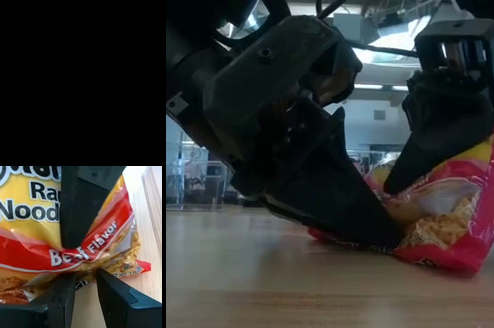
1. lateral/vertical alignment correction for the packet at pixel (30,233)
3.0 centimeters to the left; 3.8 centimeters up
